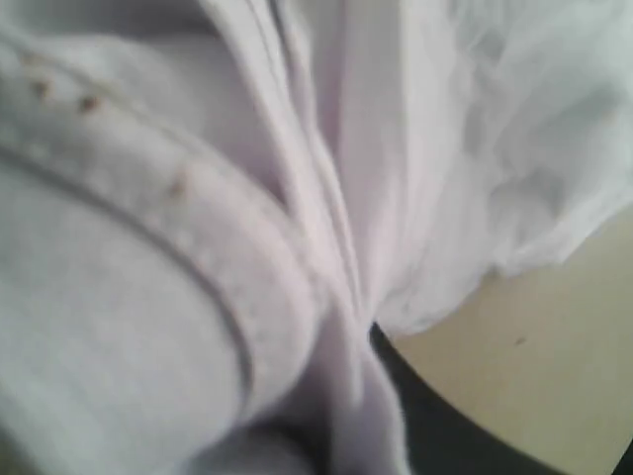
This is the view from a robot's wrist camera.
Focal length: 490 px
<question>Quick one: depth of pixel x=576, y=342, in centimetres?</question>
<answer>About 45.5 centimetres from the camera.</answer>
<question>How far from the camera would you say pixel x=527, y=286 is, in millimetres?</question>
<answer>The depth is 396 millimetres.</answer>
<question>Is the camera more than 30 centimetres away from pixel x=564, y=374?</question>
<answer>Yes</answer>
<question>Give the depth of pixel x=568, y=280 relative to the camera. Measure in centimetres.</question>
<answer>Looks like 44.5 centimetres.</answer>
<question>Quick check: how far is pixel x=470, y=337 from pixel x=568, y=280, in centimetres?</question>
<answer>It comes to 16.2 centimetres.</answer>
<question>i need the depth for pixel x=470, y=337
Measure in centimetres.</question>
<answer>34.1 centimetres or so.</answer>
